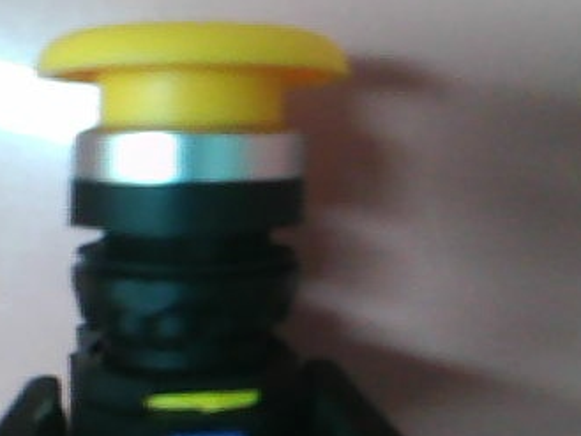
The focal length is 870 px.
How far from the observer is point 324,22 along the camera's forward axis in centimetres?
13.0

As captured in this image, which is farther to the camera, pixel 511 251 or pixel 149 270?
pixel 511 251

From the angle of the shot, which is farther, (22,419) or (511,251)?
(511,251)

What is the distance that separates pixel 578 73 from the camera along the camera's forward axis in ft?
0.43

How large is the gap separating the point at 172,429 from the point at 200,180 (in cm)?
2.7

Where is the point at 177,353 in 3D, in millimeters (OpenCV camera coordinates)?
(-12, 15, 96)

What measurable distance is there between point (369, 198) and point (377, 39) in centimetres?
2.3

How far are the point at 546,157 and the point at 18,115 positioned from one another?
79mm

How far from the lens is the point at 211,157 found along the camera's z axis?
9.5 centimetres

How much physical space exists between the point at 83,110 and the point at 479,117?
0.06m

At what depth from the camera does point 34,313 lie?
0.442ft

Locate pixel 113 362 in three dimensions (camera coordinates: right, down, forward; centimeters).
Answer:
(-2.0, 1.6, 9.7)

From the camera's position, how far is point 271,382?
0.333 feet

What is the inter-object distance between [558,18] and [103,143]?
0.231 feet

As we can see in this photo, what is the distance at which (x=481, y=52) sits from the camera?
0.13m

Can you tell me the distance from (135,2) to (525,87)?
5.9 cm

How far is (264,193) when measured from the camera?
0.10 m

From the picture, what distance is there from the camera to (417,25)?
0.426 feet

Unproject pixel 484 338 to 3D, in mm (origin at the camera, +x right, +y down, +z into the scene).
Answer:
(28, 18, 135)

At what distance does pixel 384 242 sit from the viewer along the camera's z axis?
0.13 meters
